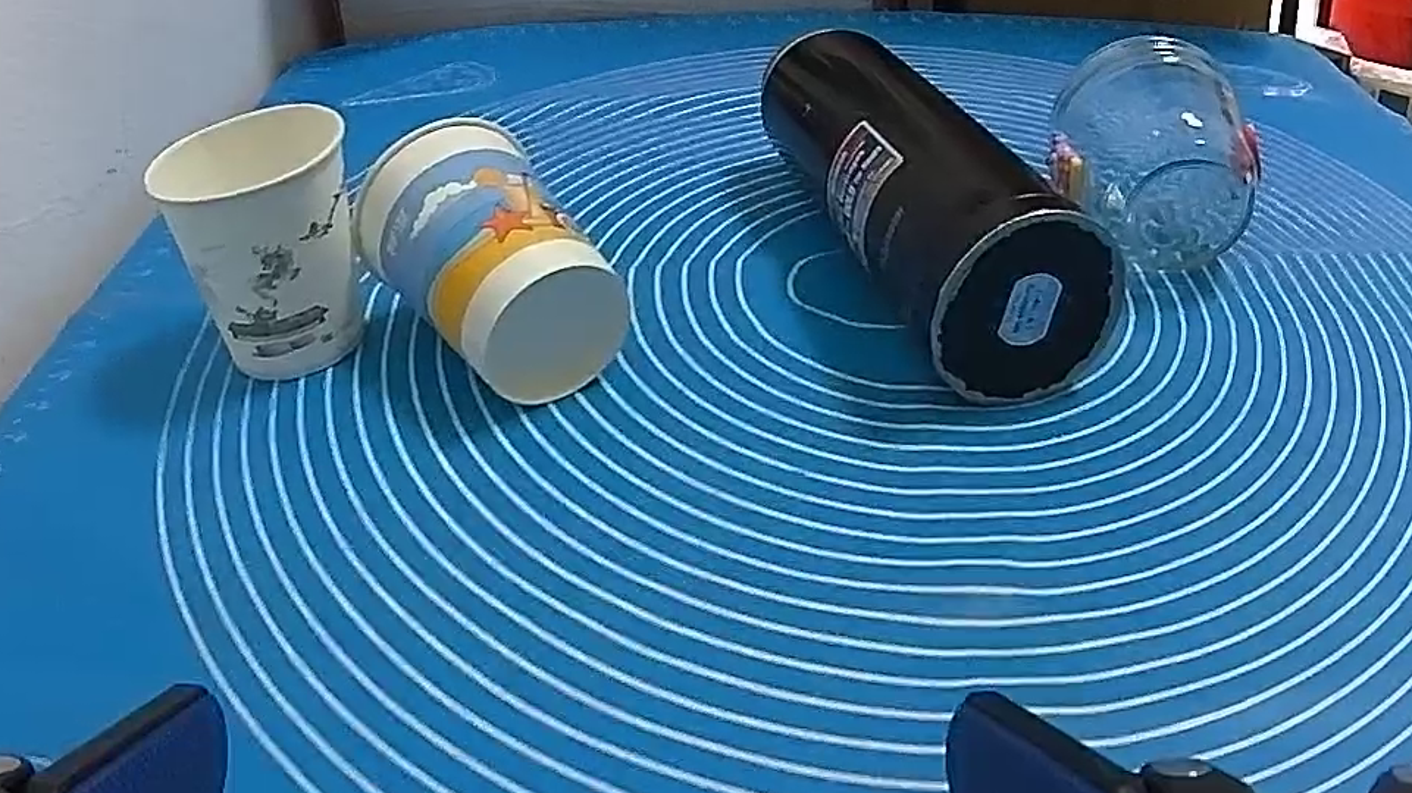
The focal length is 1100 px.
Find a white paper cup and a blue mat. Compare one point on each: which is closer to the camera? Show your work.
White paper cup: pixel (263, 240), depth: about 32.9 cm
Blue mat: pixel (738, 538), depth: about 28.8 cm
Depths: 28.8 < 32.9
Closer: blue mat
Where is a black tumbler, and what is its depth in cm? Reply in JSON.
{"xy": [944, 210], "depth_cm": 30.5}
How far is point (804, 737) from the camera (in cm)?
23.5
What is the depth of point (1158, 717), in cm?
22.5
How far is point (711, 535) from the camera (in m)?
0.29
